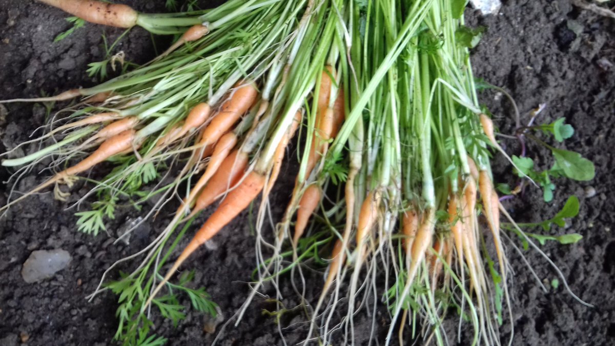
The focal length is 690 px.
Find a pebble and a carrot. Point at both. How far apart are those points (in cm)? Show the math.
Pebble: pixel (44, 264), depth ≈ 47.7 cm
Carrot: pixel (218, 221), depth ≈ 48.5 cm
Difference across the image ≈ 12.2 cm
Depth difference = 48.5 − 47.7 = 0.8 cm
Straight-line distance = √(difference across the image² + depth difference²) = √(12.2² + 0.8²) = 12.2 cm
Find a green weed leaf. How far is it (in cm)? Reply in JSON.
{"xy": [574, 165], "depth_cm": 50.4}
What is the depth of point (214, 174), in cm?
50.3
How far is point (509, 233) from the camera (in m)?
0.52
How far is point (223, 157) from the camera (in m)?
0.49
